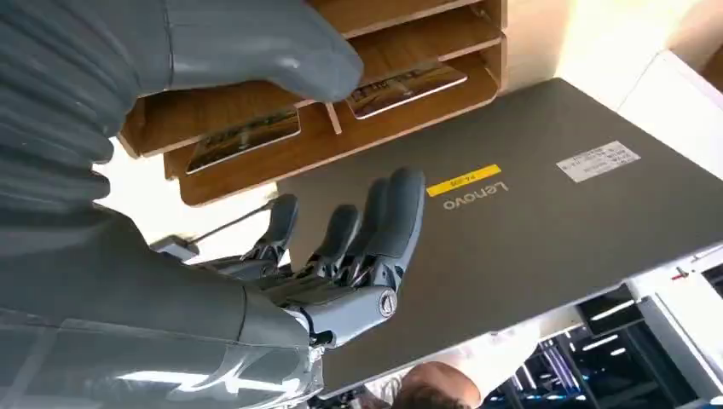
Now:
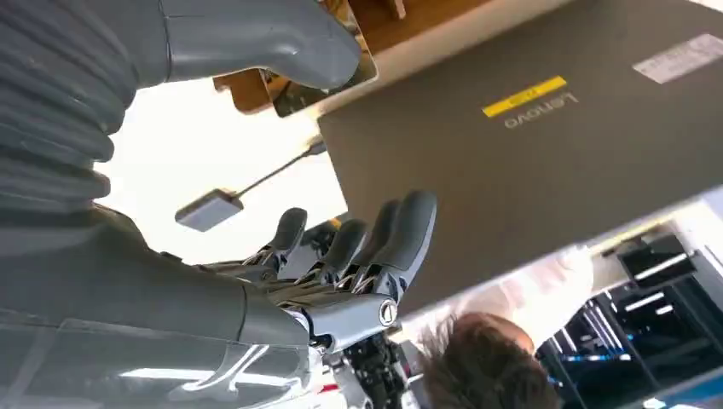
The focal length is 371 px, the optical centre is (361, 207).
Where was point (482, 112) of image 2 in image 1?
[425, 191]
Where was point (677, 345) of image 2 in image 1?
[629, 387]
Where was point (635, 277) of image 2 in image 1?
[590, 319]
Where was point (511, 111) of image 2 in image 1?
[452, 192]
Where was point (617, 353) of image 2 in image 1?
[574, 393]
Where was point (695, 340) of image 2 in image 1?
[645, 383]
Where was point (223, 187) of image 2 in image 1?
[180, 233]
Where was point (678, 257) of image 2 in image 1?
[628, 303]
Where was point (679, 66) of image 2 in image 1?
[592, 168]
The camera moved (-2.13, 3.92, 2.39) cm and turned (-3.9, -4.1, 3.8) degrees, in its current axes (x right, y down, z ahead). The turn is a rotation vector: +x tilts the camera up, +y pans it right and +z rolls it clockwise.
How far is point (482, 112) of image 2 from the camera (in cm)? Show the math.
Same point in image 1: (425, 191)
Lens distortion: small
Corrected for the turn = (425, 191) rotated by (3.9, 4.1, -3.8) degrees = (451, 160)
Shift in y = 160 - 112 = 48 px
Pixels from centre = 160 - 207 = -47 px
Depth = (focal length * move down - pixels from centre * move ahead) / shift = (371 * 3.92 - (-47) * 2.39) / 48 = (1454.32 - (-112.33)) / 48 = 1566.65 / 48 = 32.6 cm
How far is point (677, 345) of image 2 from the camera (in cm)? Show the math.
Same point in image 1: (629, 387)
Lens distortion: small
Corrected for the turn = (629, 387) rotated by (3.9, 4.1, -3.8) degrees = (674, 347)
Shift in x = 674 - 677 = -3 px, too small to triangulate
Estimated depth ~ 459.1 cm
